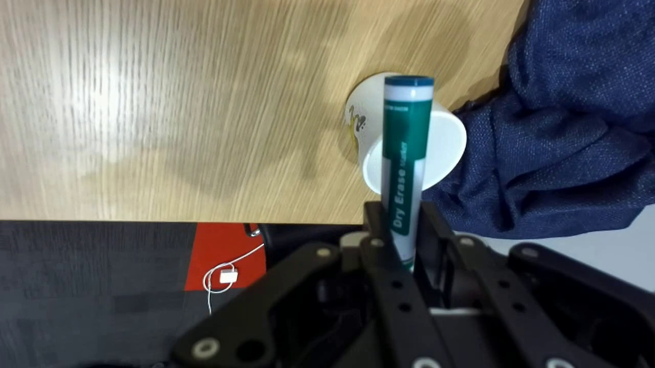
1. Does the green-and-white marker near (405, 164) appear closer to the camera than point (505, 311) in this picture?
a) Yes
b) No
b
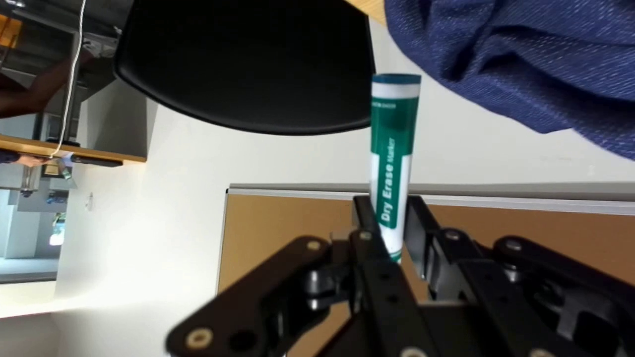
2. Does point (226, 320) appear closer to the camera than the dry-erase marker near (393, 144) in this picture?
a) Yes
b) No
a
